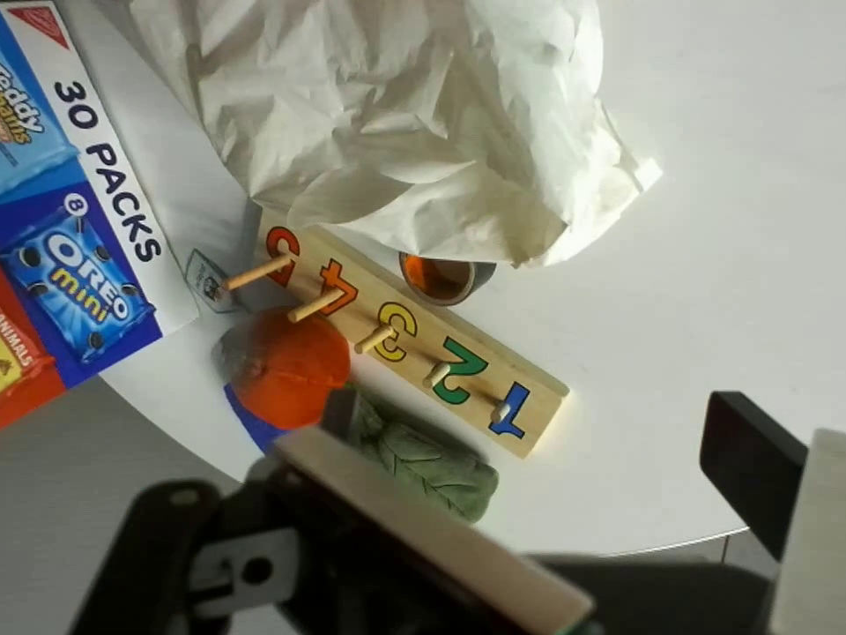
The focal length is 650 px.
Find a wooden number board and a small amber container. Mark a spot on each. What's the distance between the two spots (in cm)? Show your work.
Wooden number board: pixel (418, 339), depth: about 38.1 cm
Small amber container: pixel (443, 278), depth: about 35.4 cm
Difference in the image plane: about 3.7 cm
Depth difference = 38.1 - 35.4 = 2.7 cm
Straight-line distance = sqrt(difference in the image plane^2 + depth difference^2) = sqrt(3.7^2 + 2.7^2) = 4.6 cm
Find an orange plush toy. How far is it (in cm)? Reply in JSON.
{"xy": [290, 365], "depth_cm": 37.5}
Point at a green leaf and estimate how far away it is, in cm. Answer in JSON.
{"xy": [429, 468], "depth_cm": 40.1}
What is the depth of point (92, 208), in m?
0.433
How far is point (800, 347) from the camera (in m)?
0.293
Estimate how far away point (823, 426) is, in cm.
30.1
